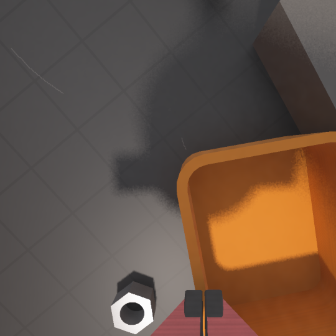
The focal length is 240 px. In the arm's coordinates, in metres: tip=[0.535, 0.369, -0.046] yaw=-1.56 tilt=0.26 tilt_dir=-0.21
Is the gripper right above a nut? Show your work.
Nut: at (130, 316)
Going straight down, the gripper lands at: (202, 290)
Offset right in the picture ~ -0.048 m
Offset up in the picture ~ -0.046 m
Picture right, in the arm's axes = (cos(yaw), sin(yaw)) = (cos(-1.56), sin(-1.56)) = (0.011, -1.000)
Picture up, in the arm's axes = (-sin(yaw), cos(yaw)) = (1.000, 0.011)
Move = offset right * picture right + offset up * picture up = -0.048 * (0.011, -1.000) + (-0.046) * (1.000, 0.011) = (-0.047, 0.047) m
New position = tip + move = (0.535, 0.369) + (-0.047, 0.047) = (0.488, 0.416) m
Length of the move = sqrt((-0.047)**2 + 0.047**2) = 0.066 m
Lined up (within 0.02 m)? 0.066 >= 0.02, so no
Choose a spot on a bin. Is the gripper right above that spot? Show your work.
Bin: at (285, 234)
Going straight down, the gripper lands at: (202, 290)
Offset right in the picture ~ 0.062 m
Offset up in the picture ~ 0.008 m
Picture right, in the arm's axes = (cos(yaw), sin(yaw)) = (cos(-1.56), sin(-1.56)) = (0.011, -1.000)
Picture up, in the arm's axes = (-sin(yaw), cos(yaw)) = (1.000, 0.011)
Move = offset right * picture right + offset up * picture up = 0.062 * (0.011, -1.000) + 0.008 * (1.000, 0.011) = (0.009, -0.062) m
New position = tip + move = (0.535, 0.369) + (0.009, -0.062) = (0.544, 0.307) m
Length of the move = sqrt(0.009**2 + (-0.062)**2) = 0.063 m
Lined up (within 0.02 m)? 0.063 >= 0.02, so no
